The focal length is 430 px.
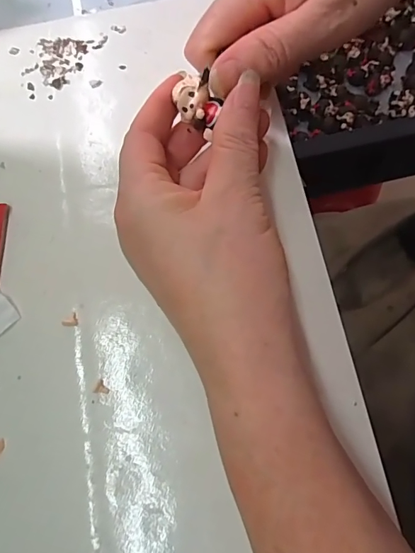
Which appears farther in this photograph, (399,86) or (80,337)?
(399,86)

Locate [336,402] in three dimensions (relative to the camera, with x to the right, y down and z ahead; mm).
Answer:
(61, 60, 214)

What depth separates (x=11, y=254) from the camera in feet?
0.765

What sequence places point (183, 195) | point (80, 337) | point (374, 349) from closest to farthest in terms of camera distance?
point (183, 195) < point (80, 337) < point (374, 349)

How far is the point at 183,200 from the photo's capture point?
17.8 centimetres

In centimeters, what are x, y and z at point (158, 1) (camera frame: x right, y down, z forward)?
(-3.3, -18.5, 28.5)

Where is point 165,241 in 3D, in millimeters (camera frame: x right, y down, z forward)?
(-17, -14, 166)

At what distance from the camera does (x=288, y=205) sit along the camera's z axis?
0.801 ft

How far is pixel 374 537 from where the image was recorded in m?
0.149

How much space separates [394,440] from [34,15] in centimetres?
39.4

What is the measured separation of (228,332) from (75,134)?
17.0 centimetres

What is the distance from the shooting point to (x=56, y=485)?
0.204 metres

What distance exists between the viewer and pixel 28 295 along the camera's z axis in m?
0.228

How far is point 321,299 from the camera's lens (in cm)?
23.1

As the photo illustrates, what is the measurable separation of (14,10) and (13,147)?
0.358 feet

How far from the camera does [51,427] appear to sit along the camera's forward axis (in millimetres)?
212

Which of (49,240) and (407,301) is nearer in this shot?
(49,240)

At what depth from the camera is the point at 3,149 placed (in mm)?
253

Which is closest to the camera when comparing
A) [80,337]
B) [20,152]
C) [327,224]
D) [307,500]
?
[307,500]

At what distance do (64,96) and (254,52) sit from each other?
131mm

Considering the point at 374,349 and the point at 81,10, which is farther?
the point at 374,349

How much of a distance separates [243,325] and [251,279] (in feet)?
0.058

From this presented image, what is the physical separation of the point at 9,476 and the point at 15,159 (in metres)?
0.175
